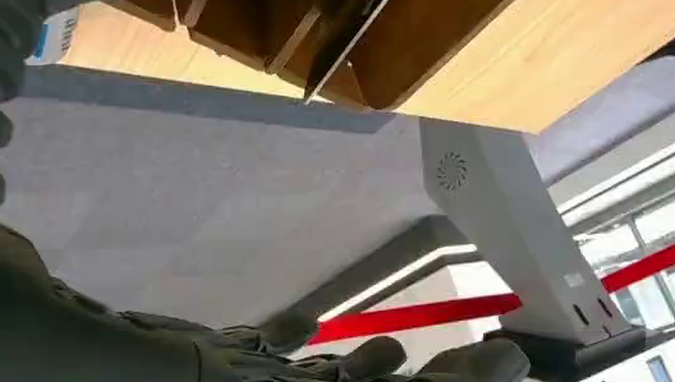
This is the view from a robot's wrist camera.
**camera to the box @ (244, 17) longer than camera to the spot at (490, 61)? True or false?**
False.

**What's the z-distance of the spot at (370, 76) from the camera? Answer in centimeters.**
16.7 cm.

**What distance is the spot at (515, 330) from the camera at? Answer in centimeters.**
111.0 cm.

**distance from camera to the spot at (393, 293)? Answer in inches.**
126.4 in.

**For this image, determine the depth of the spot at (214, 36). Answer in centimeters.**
15.5 cm.

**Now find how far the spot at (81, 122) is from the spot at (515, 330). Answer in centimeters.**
137.6 cm.

